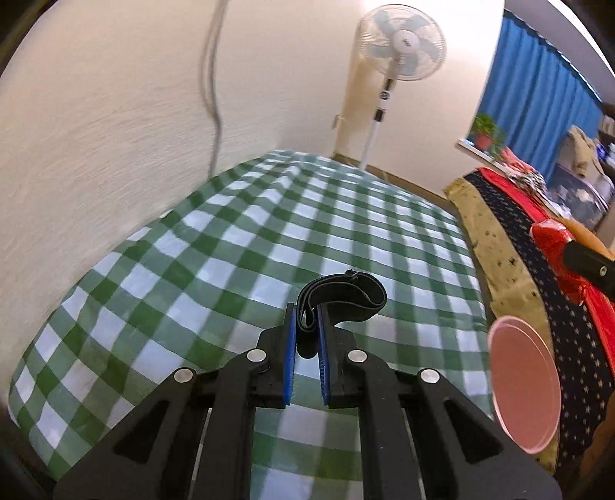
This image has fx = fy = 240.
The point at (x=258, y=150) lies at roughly 49.4 cm from the camera.
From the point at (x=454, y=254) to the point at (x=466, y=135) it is 131.9 cm.
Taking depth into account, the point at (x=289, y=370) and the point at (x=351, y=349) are 2.6 cm apart.
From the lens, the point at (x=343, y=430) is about 14.6 cm away.
